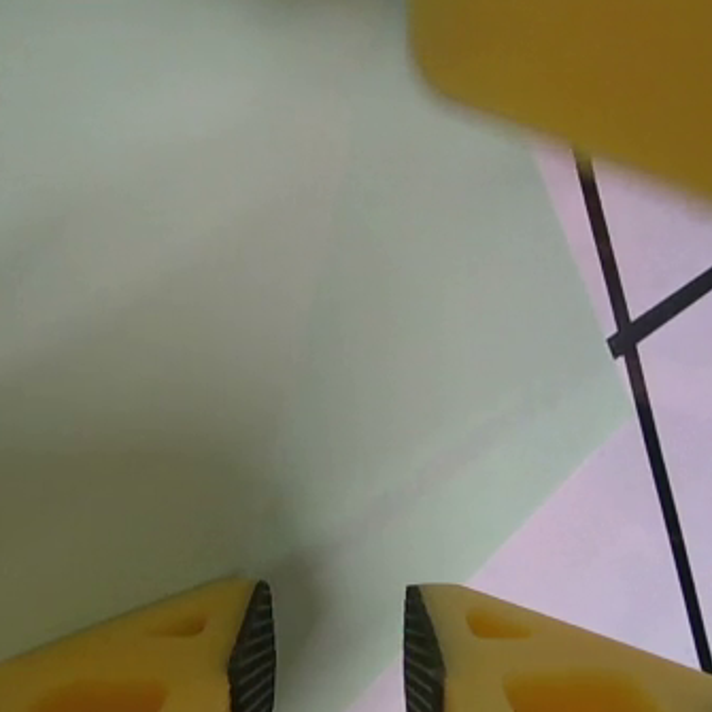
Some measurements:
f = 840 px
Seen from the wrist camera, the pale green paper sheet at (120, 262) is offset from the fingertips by 23 mm left.
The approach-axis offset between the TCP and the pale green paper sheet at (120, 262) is 12 mm.
